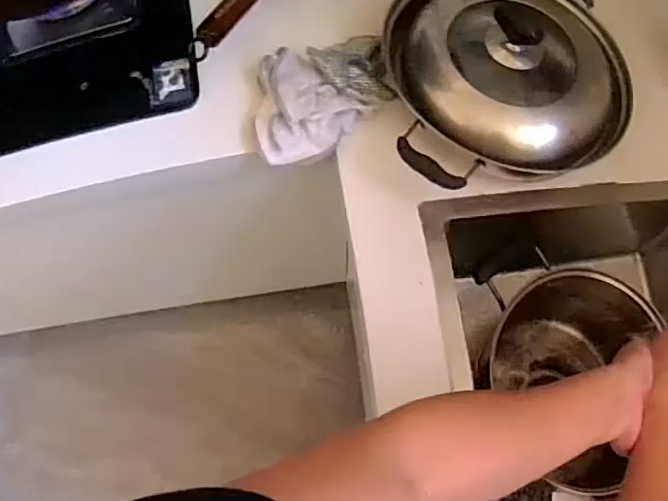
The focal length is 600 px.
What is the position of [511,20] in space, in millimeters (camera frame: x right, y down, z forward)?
(187, -236, 557)

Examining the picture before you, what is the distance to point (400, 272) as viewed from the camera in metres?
0.603

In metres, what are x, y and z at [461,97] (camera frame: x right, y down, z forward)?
(0.141, -0.167, 0.620)

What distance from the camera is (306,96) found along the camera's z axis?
603 millimetres

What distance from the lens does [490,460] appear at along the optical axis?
1.191 feet

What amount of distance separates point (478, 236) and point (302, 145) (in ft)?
0.808

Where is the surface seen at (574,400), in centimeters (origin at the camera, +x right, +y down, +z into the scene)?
(18.4, 10.4, 40.9)

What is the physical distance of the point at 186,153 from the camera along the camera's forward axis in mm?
617

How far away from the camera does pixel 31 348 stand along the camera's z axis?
133.9cm

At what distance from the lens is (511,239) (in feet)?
2.362

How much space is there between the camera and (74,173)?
0.597m

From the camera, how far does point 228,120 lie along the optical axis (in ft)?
2.125

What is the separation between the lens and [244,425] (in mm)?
1280

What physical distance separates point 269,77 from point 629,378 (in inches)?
18.16

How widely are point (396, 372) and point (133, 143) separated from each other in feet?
1.228
